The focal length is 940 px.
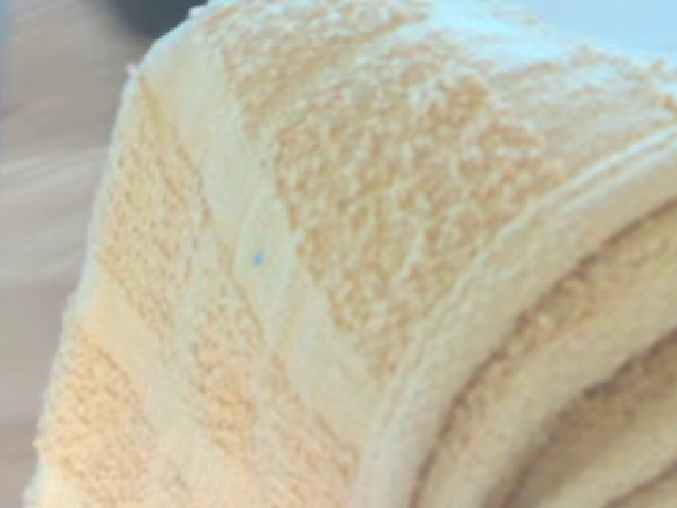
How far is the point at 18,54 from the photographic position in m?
0.39

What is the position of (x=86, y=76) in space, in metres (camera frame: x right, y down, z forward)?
(-0.101, -0.071, 0.376)

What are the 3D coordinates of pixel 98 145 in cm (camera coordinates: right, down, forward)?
(-9.3, -4.2, 36.3)

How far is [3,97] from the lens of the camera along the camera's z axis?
380 mm

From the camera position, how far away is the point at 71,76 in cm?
37.7

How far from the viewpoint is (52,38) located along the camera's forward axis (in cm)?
38.5

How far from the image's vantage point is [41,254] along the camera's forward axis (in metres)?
0.35

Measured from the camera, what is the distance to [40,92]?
378 millimetres

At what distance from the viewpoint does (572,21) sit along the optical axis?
0.34 metres

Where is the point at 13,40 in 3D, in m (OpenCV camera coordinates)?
(-0.134, -0.088, 0.389)

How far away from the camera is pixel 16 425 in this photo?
1.092 ft

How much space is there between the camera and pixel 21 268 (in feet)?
1.16
